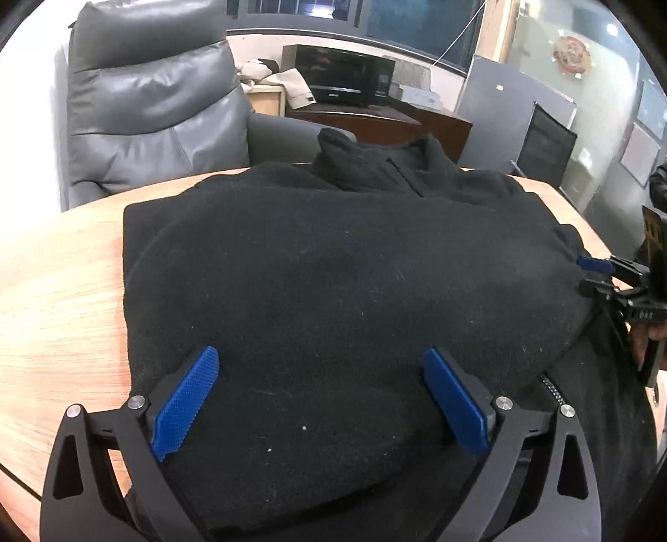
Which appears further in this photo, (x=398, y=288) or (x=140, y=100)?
(x=140, y=100)

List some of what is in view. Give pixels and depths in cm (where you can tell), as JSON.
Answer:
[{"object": "wooden tabletop", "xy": [59, 283]}, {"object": "grey armchair", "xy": [152, 96], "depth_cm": 46.5}, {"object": "black fleece jacket", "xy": [334, 283], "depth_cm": 13.3}]

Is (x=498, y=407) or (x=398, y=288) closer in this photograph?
(x=498, y=407)

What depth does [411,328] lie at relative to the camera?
12.4 cm

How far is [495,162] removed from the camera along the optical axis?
1.519 m

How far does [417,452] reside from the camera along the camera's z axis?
84 mm

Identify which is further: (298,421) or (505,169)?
(505,169)

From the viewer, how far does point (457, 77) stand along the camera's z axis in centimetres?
146.4

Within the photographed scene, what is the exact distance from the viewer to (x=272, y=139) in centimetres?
74.0

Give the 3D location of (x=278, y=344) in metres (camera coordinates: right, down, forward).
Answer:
(-0.025, 0.033, 0.112)

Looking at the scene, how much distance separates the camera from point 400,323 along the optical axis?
12.5 cm

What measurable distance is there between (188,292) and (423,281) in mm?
126

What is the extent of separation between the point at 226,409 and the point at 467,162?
7.172 ft

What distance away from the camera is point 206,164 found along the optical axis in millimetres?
676

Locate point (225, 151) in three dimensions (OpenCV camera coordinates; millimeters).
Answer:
(-340, -384, 716)

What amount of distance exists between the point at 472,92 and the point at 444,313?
7.322 feet

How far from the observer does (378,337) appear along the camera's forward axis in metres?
0.120

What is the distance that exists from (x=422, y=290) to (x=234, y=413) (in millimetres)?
111
